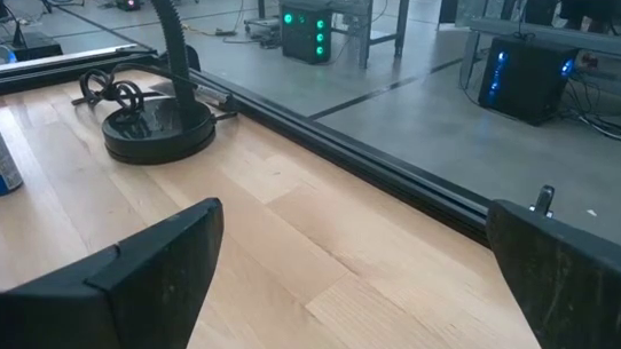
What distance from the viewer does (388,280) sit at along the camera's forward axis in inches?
11.07

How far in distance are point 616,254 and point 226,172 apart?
371 mm

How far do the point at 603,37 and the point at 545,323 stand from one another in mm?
2579

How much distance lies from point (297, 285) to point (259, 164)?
18.0cm

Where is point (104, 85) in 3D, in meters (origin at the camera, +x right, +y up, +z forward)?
(-0.272, 0.118, 0.491)

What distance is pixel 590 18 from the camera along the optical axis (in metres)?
2.12

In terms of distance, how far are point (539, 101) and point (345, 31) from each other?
6.312 feet

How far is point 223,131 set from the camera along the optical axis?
49.3cm

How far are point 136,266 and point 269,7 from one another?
15.594ft

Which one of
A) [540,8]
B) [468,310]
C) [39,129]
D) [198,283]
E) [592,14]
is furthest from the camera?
[540,8]

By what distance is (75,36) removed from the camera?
144.96 inches

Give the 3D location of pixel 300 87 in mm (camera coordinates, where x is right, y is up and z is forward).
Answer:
(-73, 662, 2816)

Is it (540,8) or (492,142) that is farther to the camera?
(540,8)

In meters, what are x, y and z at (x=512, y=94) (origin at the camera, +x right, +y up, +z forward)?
(1.297, 0.514, 2.333)

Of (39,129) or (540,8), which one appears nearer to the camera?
(39,129)

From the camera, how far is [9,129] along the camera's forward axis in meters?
0.49

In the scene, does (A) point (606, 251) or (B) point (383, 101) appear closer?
(A) point (606, 251)

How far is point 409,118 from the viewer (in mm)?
2390

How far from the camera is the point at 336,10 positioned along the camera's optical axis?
10.536 ft

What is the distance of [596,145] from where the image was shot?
2.09 meters

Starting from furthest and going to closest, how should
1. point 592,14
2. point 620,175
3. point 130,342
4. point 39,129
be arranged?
point 592,14
point 620,175
point 39,129
point 130,342

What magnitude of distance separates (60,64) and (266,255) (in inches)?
24.57

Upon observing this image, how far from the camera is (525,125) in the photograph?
2.32 metres
